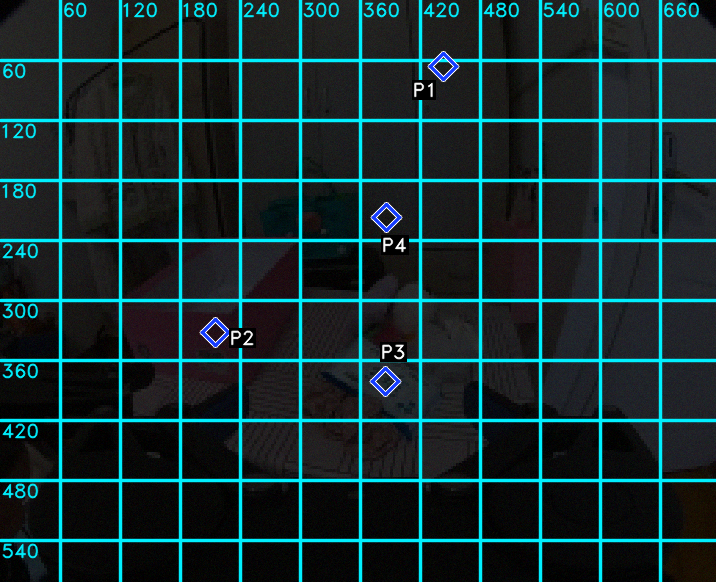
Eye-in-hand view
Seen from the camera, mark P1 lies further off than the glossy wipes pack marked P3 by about 56.9 cm.
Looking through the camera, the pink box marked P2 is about 37.2 cm away.
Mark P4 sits 124.0 cm from the camera.
